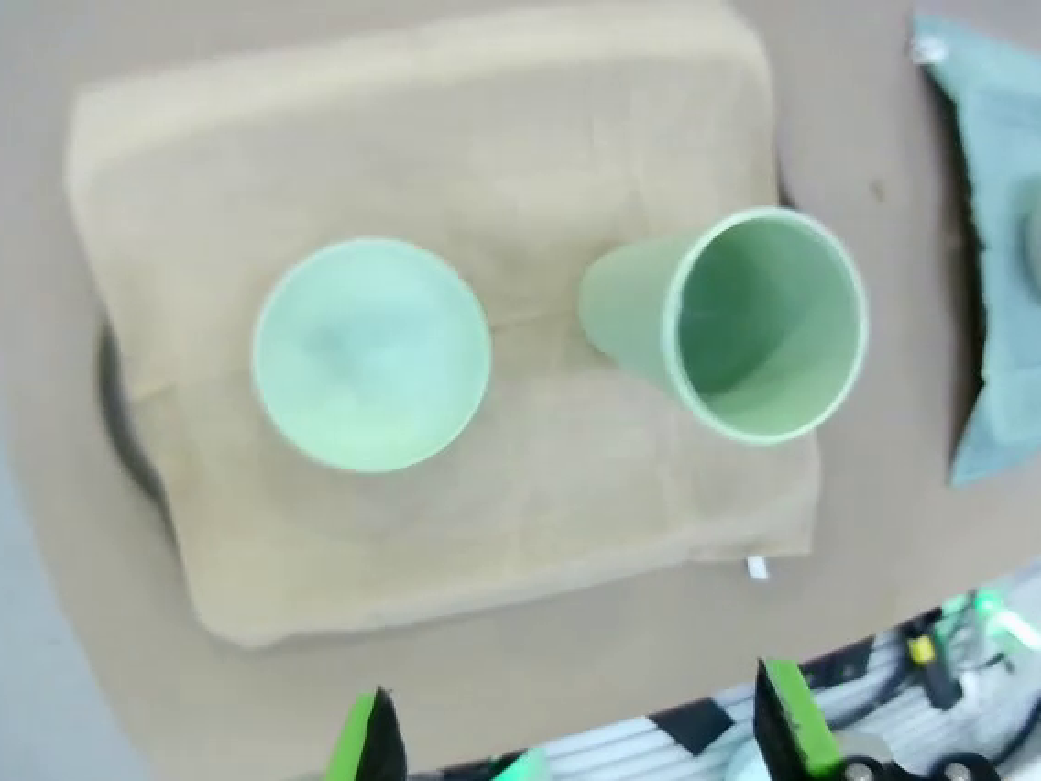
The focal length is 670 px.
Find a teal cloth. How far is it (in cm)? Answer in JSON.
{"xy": [1034, 114], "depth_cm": 38.9}
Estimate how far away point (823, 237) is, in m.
0.225
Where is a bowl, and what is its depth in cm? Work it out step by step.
Pixel: (371, 365)
Edges: (253, 355), (490, 355)
Apparent span = 490 - 253 = 237 px
True span ≈ 11.7 cm
Depth = focal length × true span / apparent span = 670 × 11.7 / 237 = 33.1 cm
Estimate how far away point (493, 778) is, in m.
0.592
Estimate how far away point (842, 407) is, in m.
0.437
